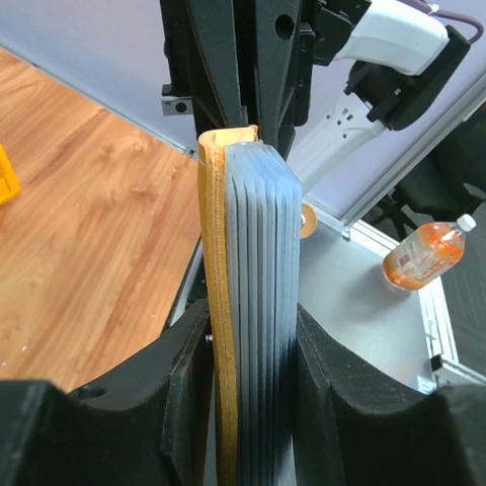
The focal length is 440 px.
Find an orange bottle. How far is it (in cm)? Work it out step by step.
Pixel: (429, 252)
Opposite edges: (388, 280), (474, 220)
Apparent size = √((474 - 388)² + (280 - 220)²) = 105 px
True size ≈ 20.7 cm
Depth = focal length × true size / apparent size = 440 × 20.7 / 105 = 86.7 cm
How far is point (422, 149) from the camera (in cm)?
83.8
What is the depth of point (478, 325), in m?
2.76
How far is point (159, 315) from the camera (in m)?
0.60
